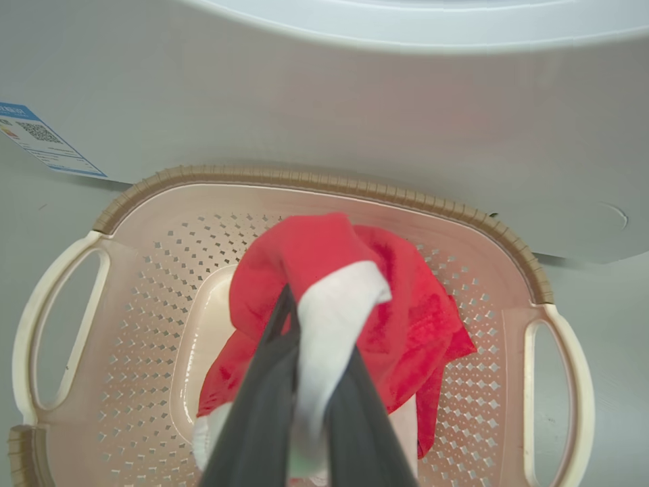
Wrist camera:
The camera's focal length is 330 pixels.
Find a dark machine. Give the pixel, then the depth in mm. I can't find the dark machine in this picture.
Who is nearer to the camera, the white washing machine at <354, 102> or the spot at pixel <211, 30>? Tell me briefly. The spot at pixel <211, 30> is closer.
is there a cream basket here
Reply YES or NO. YES
